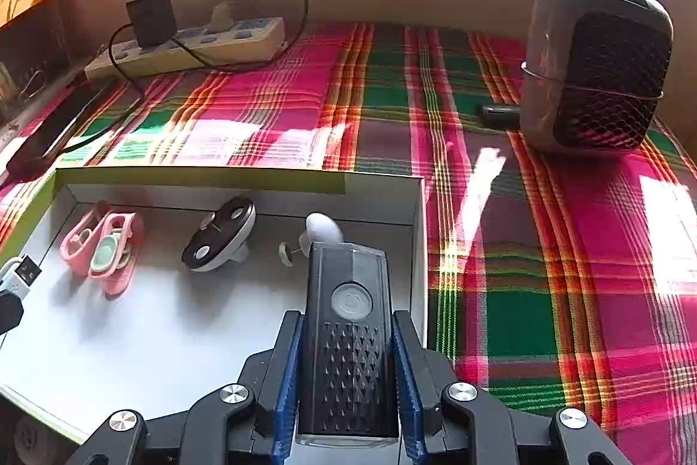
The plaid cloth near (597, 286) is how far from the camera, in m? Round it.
0.17m
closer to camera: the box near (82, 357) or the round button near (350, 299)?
the round button
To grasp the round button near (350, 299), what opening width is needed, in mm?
13mm
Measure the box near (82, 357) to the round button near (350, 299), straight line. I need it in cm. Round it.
15cm
